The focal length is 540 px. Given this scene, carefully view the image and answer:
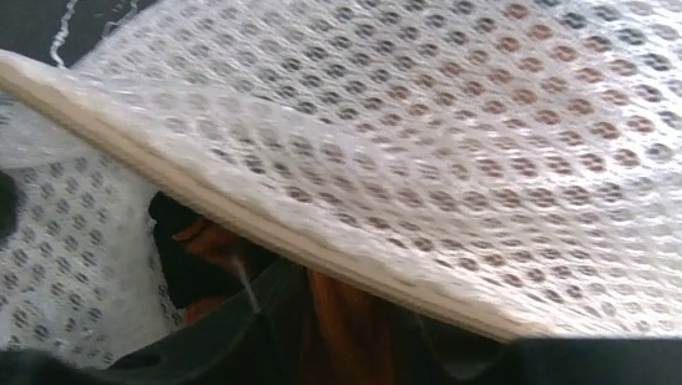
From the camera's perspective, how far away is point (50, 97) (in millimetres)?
77

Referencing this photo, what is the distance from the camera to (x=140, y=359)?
0.250ft

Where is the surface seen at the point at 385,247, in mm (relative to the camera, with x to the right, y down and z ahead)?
(7, 9, 84)

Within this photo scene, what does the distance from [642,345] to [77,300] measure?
0.110 meters

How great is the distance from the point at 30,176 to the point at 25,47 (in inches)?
3.59

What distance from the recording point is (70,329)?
114 mm

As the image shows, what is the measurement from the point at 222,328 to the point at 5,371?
57mm

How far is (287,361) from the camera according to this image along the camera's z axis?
11.4cm

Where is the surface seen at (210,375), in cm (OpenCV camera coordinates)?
(-1.6, 2.2, 6.5)

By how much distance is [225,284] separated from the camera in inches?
5.38

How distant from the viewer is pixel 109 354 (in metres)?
0.121

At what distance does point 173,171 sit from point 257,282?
44 mm

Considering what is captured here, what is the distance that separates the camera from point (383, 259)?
82 millimetres

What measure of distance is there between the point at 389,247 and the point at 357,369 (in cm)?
5.2

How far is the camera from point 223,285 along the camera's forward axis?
137 mm

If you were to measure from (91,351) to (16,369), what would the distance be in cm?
9.3

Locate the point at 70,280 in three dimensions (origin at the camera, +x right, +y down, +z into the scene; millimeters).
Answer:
(-55, 18, 112)

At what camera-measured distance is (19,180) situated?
106 mm
